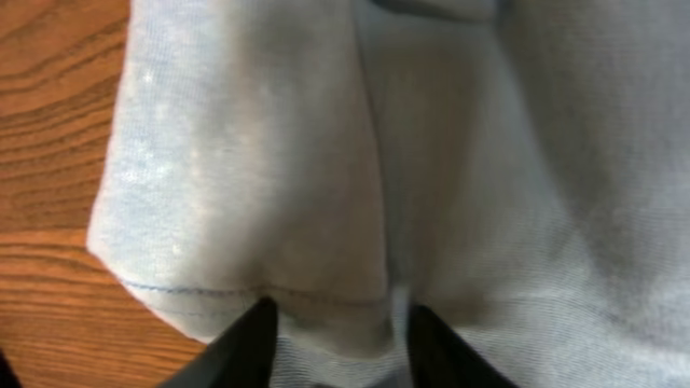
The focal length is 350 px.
farther one between the spot at (607, 129) and the spot at (281, 326): spot at (281, 326)
Euclidean distance the spot at (316, 41) to the spot at (80, 295) (cm): 13.5
the spot at (316, 41) z-depth (cm): 8.1
the spot at (174, 335) depth estimate (cm): 13.0
more distant: the spot at (629, 29) or the spot at (80, 295): spot at (80, 295)
d(the spot at (104, 303), the spot at (629, 29)) (cm): 17.8
the spot at (104, 303) distance to camera (cm): 13.4
real distance the spot at (607, 129) to the spot at (281, 326) (cm): 10.1
